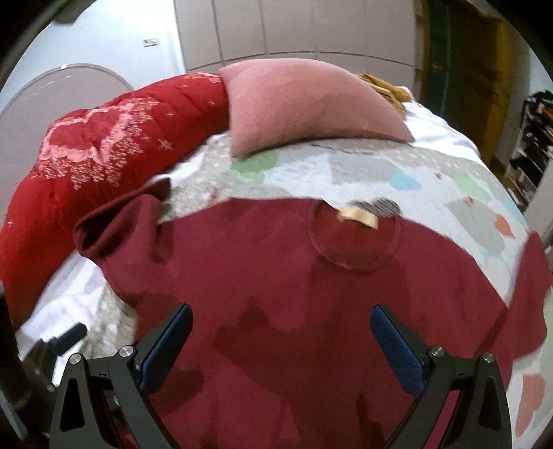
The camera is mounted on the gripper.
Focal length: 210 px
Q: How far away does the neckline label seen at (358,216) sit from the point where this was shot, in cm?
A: approx. 22.9 centimeters
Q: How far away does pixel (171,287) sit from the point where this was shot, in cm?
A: approx. 18.6 centimeters
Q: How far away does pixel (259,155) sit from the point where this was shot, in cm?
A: approx. 32.9 centimeters
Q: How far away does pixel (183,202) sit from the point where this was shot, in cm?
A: approx. 28.2 centimeters
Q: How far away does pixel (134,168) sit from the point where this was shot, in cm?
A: approx. 31.5 centimeters
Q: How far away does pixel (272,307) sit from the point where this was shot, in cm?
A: approx. 17.1 centimeters
